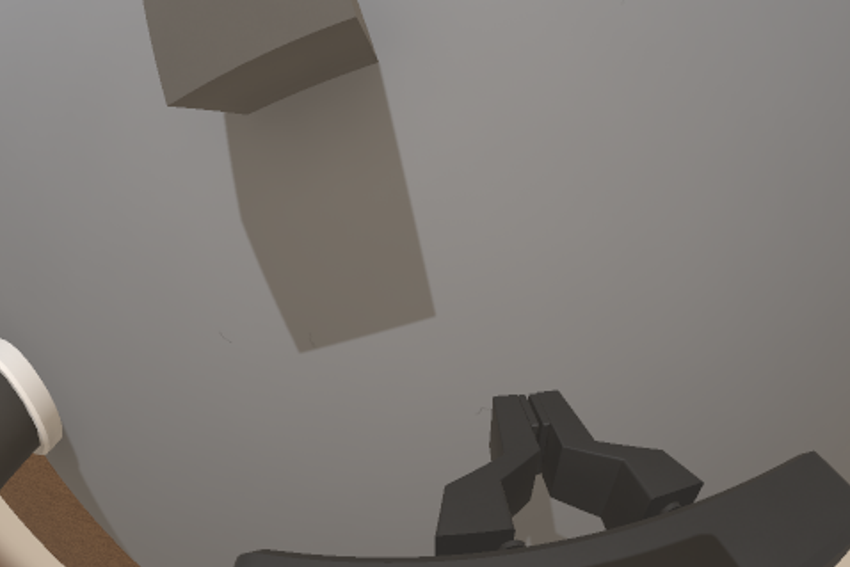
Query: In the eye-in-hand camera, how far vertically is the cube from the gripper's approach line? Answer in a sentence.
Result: In the end effector's frame, the cube's up/down displacement from the approach line is 11.0 cm up.
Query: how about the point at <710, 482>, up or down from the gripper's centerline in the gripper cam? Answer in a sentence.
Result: To be aimed dead at the point at <710, 482>, I should move in my camera view down.
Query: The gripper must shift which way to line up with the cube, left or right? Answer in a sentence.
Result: Relative to the gripper, the cube is on the left.
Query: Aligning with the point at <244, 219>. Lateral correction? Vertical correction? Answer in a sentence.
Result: Aligning the claw with the point at <244, 219> in the gripper's own frame takes 9.7 cm left and 5.7 cm up.
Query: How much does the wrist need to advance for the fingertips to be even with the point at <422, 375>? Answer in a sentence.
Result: Looking down the gripper's axis, the fingertips are behind the point at <422, 375> by 4.2 cm.
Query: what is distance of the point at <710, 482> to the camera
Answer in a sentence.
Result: In this image, the depth of the point at <710, 482> is roughly 19.2 cm.
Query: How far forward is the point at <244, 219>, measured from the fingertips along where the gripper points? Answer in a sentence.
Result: In the pointing direction, the distance still to close between the jaws and the point at <244, 219> is 4.1 cm.
